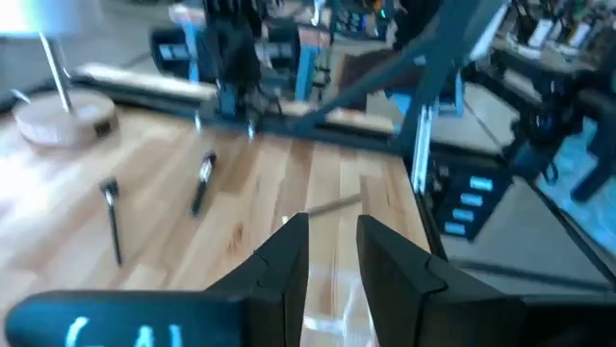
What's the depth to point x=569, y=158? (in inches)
Around 24.5 in.
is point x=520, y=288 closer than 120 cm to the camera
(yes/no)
No.
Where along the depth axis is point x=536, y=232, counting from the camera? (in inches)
Maybe 80.5 in.
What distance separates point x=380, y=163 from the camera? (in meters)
It's roughly 0.623 m from the lens.
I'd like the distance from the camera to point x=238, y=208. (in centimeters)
Somewhere near 44.8 cm.
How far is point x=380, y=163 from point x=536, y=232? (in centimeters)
Approximately 200.7 cm.
